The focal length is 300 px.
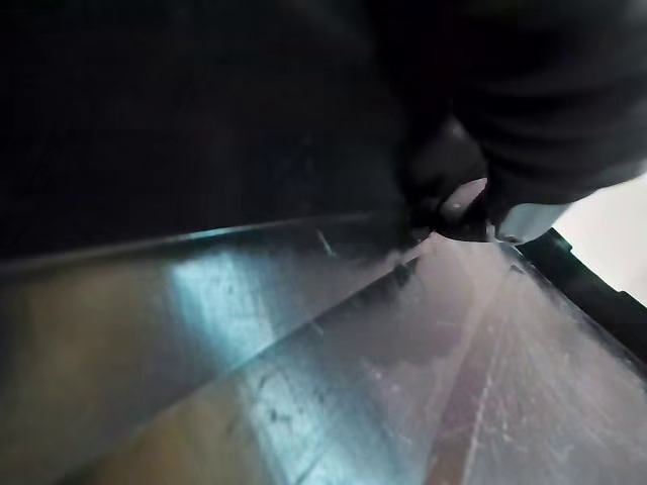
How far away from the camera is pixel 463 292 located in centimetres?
12.5

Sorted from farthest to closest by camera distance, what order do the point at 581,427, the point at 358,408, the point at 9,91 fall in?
the point at 581,427 > the point at 358,408 > the point at 9,91

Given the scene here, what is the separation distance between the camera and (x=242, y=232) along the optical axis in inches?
3.36

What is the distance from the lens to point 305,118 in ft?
0.244

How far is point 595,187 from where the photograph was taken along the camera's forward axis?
6.6 cm

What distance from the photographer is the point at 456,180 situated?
10.4 cm

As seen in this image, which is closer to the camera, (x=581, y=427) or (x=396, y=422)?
(x=396, y=422)

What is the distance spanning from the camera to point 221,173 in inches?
2.98

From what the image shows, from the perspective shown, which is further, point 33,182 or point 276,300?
point 276,300

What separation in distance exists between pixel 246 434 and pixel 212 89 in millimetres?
69

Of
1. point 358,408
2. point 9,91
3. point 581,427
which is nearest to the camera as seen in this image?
point 9,91

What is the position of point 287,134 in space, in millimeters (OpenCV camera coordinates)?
(-11, -29, 76)

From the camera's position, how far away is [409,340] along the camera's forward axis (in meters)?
0.095

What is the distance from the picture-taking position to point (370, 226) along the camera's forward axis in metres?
0.114

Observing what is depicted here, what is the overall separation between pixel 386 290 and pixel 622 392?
0.439 feet

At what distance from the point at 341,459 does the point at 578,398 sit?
112mm

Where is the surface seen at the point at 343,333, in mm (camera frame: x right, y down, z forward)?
(3, 23, 84)

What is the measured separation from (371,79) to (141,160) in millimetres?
54

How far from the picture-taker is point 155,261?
68 mm

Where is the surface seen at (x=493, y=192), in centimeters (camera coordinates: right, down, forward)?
(3.9, -1.4, 7.3)

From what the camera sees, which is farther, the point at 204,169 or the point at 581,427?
the point at 581,427

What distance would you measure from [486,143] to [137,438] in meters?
0.085

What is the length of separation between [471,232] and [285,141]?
60 millimetres
